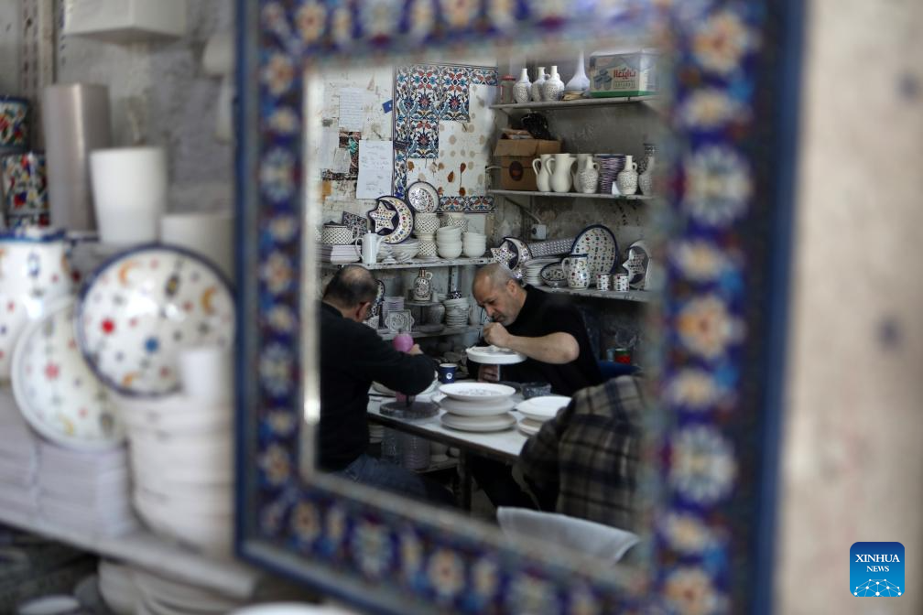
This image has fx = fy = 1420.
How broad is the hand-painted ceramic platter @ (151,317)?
Approximately 0.26 m
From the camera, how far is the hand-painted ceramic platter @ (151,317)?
Approximately 2.32 m
